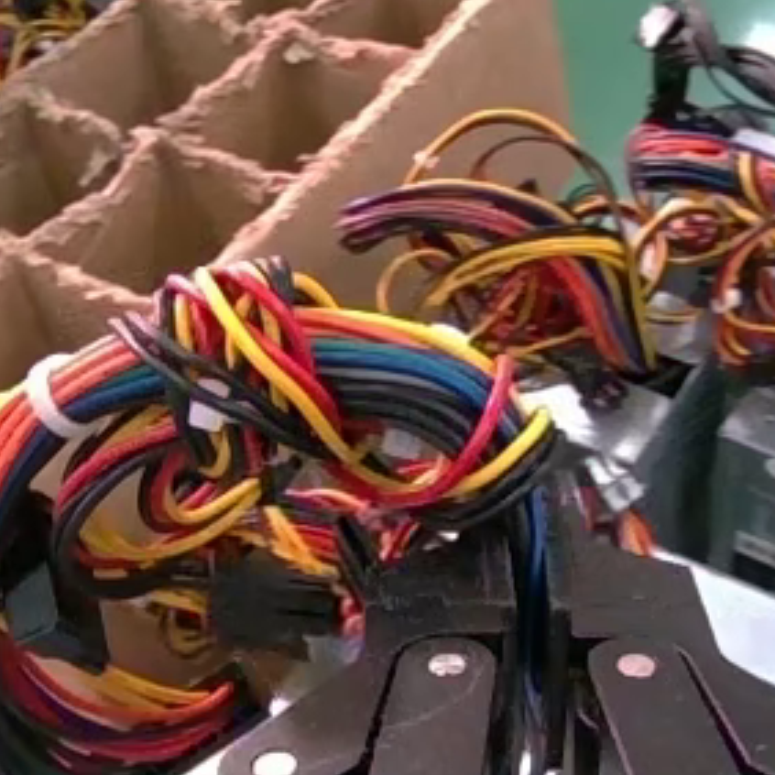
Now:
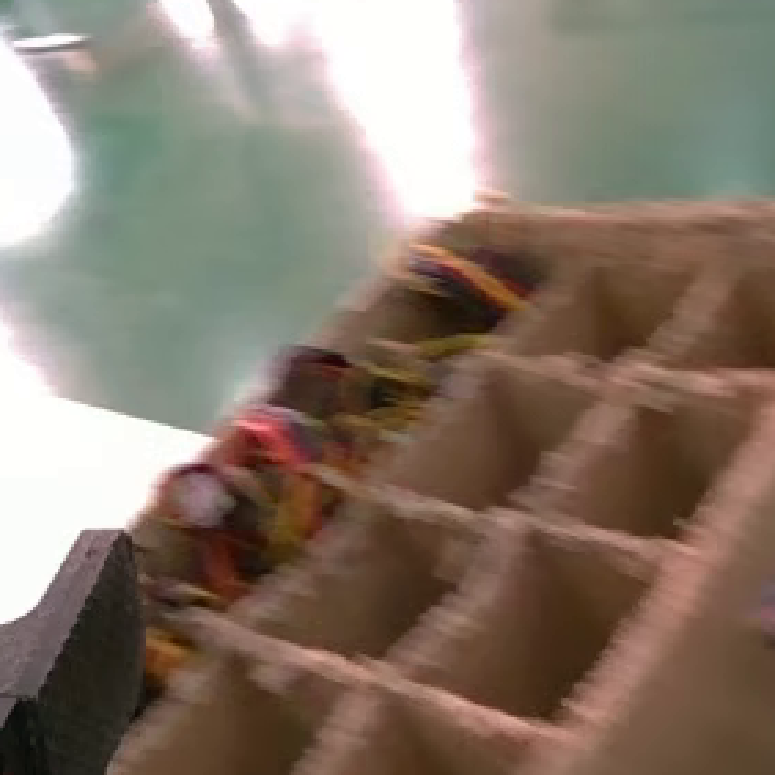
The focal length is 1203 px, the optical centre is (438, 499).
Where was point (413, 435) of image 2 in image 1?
[65, 47]
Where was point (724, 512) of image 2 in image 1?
[339, 152]
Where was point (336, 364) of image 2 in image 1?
out of view
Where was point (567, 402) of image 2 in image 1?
[220, 46]
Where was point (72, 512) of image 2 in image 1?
out of view
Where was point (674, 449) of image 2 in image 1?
[309, 100]
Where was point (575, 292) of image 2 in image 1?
out of view
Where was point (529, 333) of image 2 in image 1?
out of view
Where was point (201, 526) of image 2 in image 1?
out of view
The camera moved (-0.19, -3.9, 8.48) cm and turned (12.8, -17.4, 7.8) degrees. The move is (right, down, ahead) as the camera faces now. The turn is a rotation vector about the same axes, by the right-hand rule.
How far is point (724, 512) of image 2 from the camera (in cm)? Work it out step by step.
Same point in image 1: (339, 152)
Lens distortion: small
Corrected for the turn = (339, 152) rotated by (-12.8, 17.4, -7.8) degrees = (679, 419)
Disparity in y = 419 - 512 = -93 px
Pixels from centre = 419 - 499 = -80 px
Depth = (focal length × move down - pixels from centre × move ahead) / disparity = (1203 × (-3.9) - (-80) × 8.48) / (-93) = (-4691.7 - (-678.4)) / (-93) = -4013.3 / (-93) = 43.2 cm
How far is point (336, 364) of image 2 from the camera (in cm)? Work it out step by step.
Same point in image 1: out of view, so can't triangulate
Estimated depth ≈ 59.8 cm
